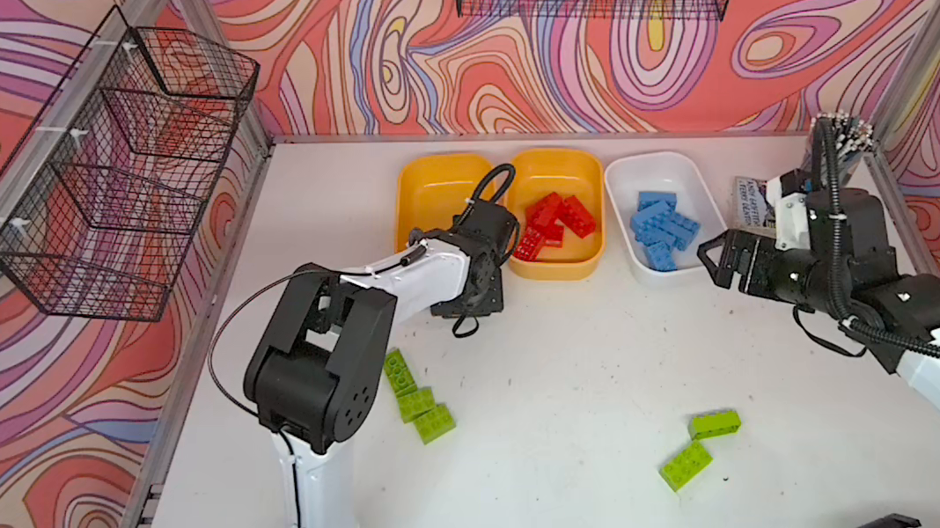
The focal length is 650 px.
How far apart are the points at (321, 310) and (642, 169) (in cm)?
67.2
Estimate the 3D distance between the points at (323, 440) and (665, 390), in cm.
54.3
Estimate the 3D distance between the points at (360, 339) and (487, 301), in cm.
39.7
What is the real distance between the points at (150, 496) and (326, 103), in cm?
69.7
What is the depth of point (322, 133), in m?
1.28
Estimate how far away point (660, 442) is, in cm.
87.2
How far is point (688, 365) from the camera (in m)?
0.94
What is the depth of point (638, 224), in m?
1.04
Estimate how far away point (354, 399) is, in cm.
52.8
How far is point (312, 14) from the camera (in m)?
1.08
